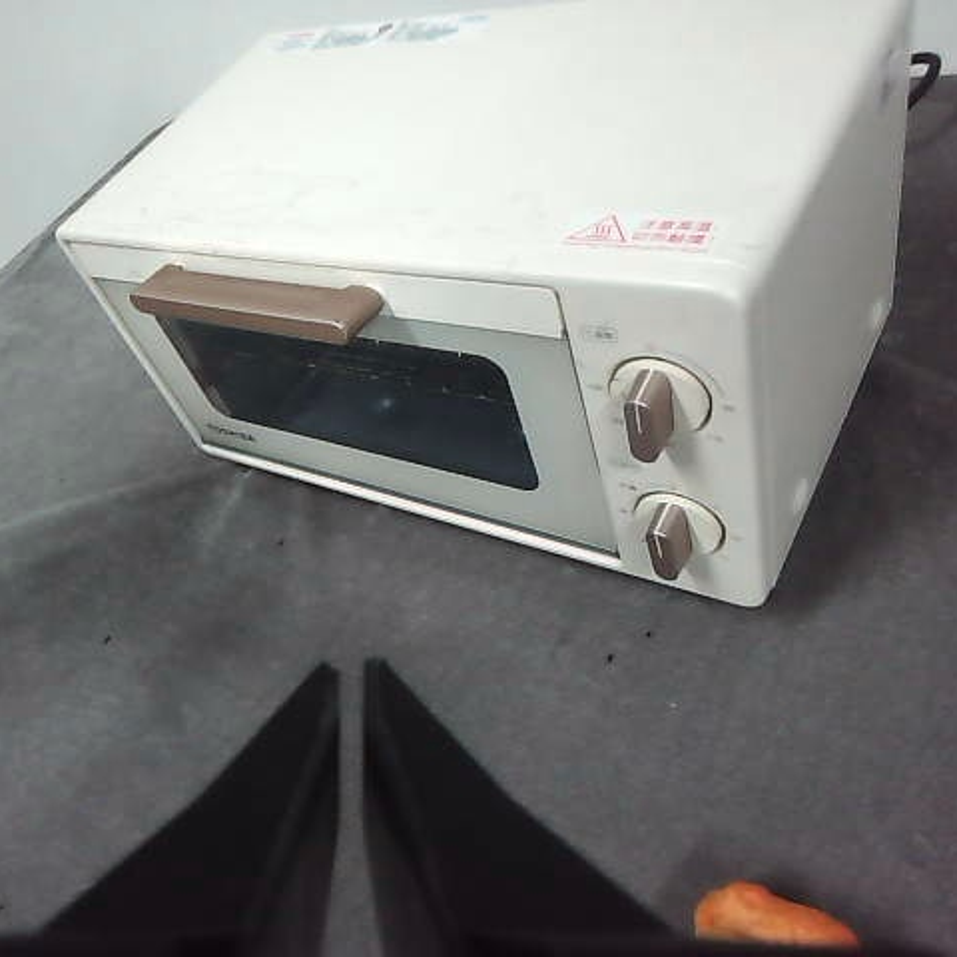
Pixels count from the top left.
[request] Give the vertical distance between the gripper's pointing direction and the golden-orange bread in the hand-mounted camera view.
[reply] Down by 7.2 inches
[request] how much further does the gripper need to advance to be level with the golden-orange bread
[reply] 5.3 inches
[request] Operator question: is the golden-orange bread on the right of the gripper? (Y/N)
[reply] Y
